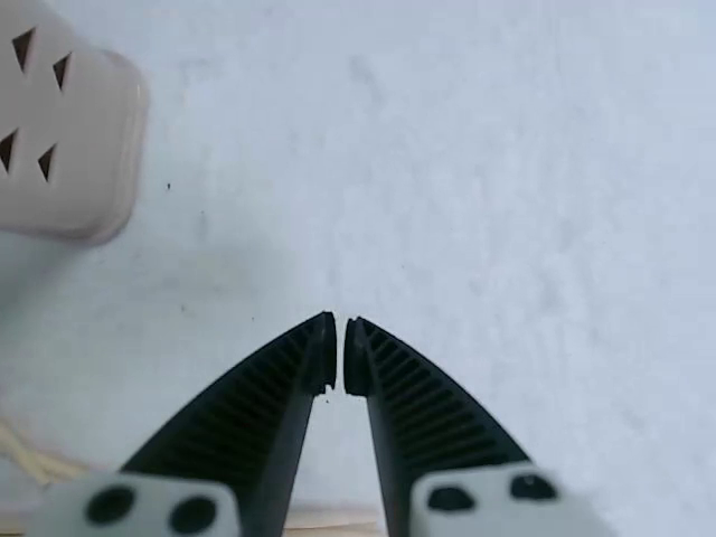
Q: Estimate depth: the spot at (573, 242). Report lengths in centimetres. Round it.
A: 18 cm
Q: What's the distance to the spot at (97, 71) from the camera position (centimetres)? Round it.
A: 16 cm
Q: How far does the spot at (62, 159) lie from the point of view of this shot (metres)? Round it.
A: 0.15 m
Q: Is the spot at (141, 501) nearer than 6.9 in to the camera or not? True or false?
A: true
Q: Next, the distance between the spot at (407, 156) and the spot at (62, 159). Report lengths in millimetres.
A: 112 mm
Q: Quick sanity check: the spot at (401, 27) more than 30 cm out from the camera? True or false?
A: false
